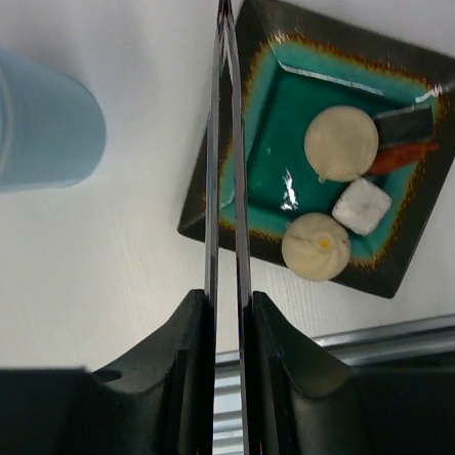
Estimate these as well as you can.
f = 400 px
From the viewpoint of someone looking out from the camera, is the plate at [307, 63] on their right or left? Right.
If the camera panned right, would the plate at [307, 63]'s distance from the centre of the view grow? No.
